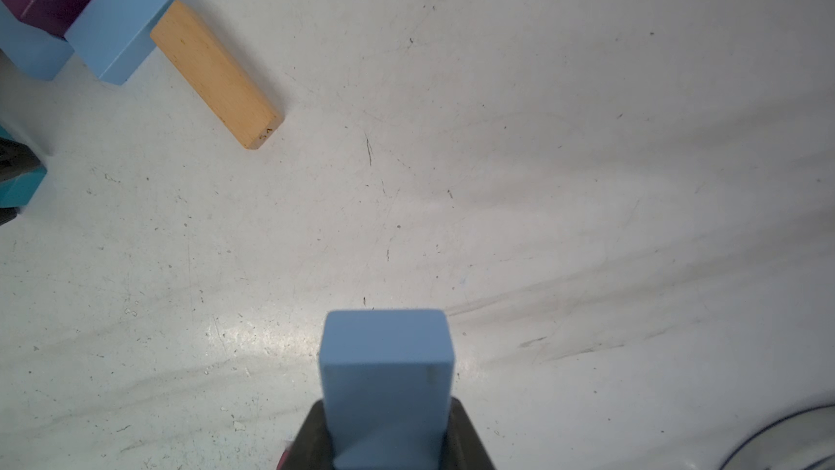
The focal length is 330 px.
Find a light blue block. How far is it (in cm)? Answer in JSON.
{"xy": [387, 350], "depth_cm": 6.8}
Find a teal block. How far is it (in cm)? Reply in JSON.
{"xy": [21, 188], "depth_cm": 20.1}
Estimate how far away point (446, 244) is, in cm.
19.6
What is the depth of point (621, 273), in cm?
19.1
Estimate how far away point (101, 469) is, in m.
0.246
